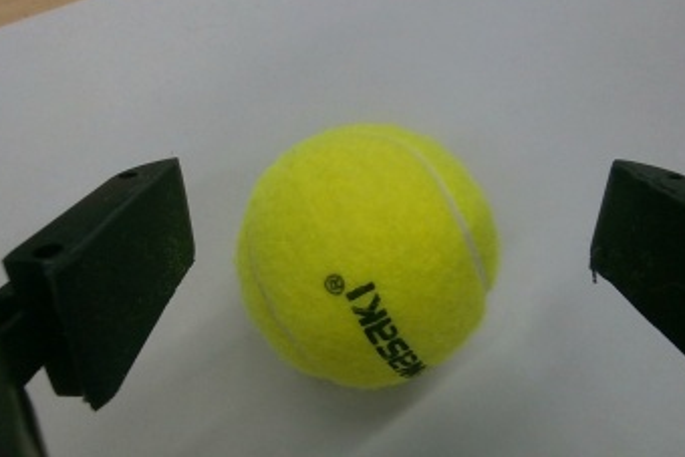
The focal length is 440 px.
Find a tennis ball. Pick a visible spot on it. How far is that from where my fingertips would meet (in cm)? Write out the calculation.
Where the fingertips would meet: pixel (383, 196), depth ≈ 10.8 cm
Tennis ball: pixel (369, 240), depth ≈ 8.5 cm
Forward = object depth - fingertip depth = 8.5 - 10.8 = -2.3 cm
Right of the fingertips ≈ -0.4 cm
Down from the fingertips ≈ 1.0 cm
Straight-line distance = √(forward² + right² + down²) = √((-2.3)² + (-0.4)² + 1.0²) = 2.5 cm
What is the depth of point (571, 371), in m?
0.138
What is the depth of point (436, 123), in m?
0.171
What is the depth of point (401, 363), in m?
0.093
